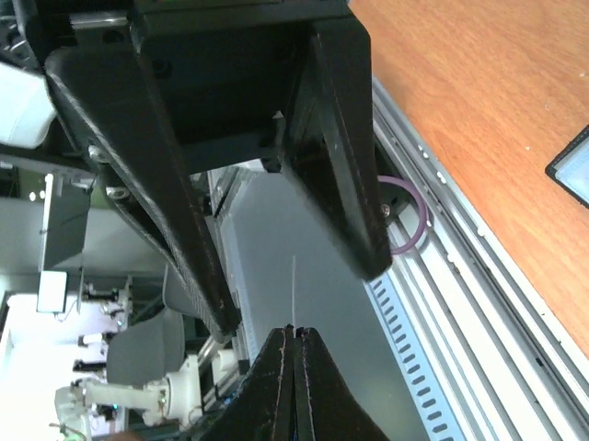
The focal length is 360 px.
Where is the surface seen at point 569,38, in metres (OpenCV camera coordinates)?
(0.213, -0.138, 0.275)

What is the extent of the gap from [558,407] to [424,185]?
22.3 cm

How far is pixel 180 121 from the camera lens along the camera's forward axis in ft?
0.433

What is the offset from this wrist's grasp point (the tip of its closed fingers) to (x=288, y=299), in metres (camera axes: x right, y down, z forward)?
(-0.006, 0.106, 0.523)

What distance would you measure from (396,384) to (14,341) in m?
3.805

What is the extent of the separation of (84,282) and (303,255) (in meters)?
3.398

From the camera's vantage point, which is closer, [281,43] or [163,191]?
[163,191]

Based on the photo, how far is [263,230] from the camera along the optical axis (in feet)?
2.416

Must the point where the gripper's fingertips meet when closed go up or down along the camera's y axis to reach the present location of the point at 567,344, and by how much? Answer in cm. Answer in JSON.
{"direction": "down", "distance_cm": 5.7}

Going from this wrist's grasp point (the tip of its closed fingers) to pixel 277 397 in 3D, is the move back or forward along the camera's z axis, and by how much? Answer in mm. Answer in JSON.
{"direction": "back", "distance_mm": 33}

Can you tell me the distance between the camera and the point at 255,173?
2.610ft

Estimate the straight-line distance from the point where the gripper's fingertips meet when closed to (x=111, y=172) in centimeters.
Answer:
8.1

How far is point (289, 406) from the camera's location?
6.3 cm

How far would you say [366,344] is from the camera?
43.5cm

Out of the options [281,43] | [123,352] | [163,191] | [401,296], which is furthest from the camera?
[123,352]

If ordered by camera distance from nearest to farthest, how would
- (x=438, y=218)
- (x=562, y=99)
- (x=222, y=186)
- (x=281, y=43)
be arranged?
(x=281, y=43) → (x=562, y=99) → (x=438, y=218) → (x=222, y=186)

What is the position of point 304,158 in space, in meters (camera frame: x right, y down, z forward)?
(0.005, -0.024, 0.149)

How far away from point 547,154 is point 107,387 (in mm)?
930

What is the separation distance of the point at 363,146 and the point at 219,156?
0.067 meters

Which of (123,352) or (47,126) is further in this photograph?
(123,352)

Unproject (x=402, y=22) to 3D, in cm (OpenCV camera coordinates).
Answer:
(13.5, -23.9, 43.9)

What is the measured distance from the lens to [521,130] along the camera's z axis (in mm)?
300

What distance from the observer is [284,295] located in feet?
2.066

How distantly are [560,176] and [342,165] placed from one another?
0.769 feet

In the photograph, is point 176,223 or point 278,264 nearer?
point 176,223

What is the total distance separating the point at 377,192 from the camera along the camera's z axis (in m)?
0.110

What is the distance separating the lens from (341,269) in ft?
1.621
